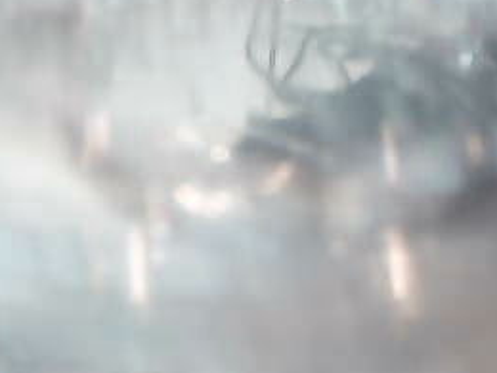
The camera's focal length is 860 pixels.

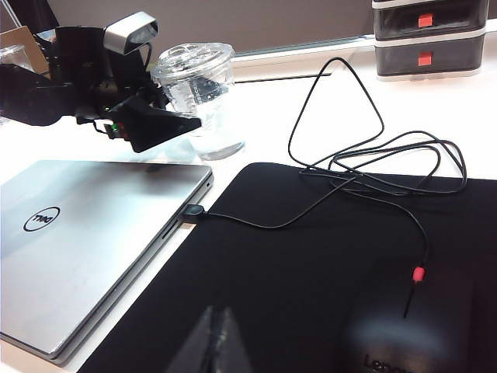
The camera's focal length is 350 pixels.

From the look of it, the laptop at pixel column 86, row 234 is 346mm from the camera.
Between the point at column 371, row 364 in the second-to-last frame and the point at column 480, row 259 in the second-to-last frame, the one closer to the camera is the point at column 371, row 364 in the second-to-last frame.
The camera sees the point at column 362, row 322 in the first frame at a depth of 245mm.
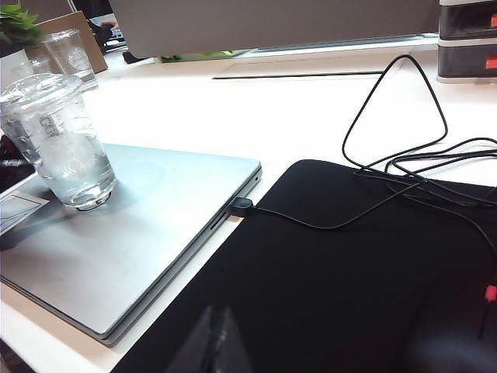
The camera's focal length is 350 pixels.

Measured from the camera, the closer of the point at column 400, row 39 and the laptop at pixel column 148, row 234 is the laptop at pixel column 148, row 234.
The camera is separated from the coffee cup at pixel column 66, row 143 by 358mm.
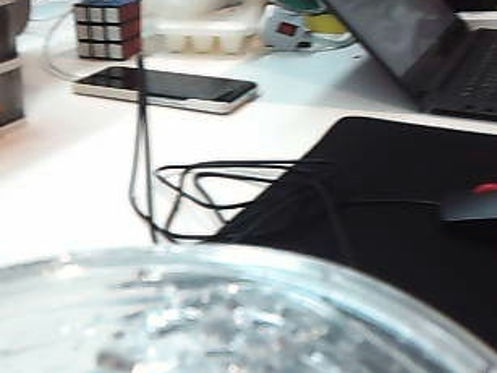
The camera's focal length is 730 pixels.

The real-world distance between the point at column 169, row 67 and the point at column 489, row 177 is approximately 384mm.
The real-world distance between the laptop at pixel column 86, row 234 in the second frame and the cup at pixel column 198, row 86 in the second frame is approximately 189mm.
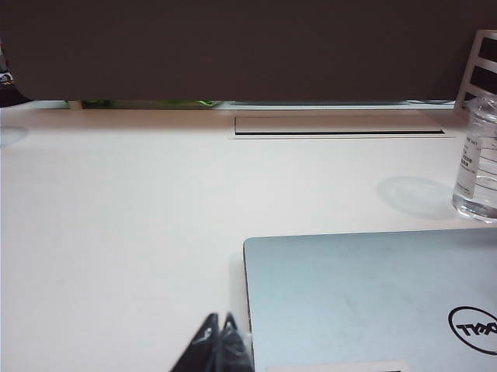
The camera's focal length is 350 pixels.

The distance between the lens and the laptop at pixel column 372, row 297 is 270mm.
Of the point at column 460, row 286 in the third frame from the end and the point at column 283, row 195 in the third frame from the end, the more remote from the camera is the point at column 283, row 195 in the third frame from the end.
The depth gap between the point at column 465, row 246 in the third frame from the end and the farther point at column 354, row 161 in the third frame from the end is 132mm.
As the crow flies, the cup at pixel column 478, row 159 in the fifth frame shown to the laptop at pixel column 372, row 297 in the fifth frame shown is 207mm.
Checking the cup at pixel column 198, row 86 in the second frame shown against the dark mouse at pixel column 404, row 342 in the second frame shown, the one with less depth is the dark mouse.
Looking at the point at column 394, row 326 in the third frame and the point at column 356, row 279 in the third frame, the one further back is the point at column 356, row 279 in the third frame.
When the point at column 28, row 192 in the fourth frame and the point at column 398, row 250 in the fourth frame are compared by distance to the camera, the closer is the point at column 398, row 250 in the fourth frame.
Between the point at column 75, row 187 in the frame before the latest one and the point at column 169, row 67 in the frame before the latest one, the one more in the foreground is the point at column 75, row 187 in the frame before the latest one.
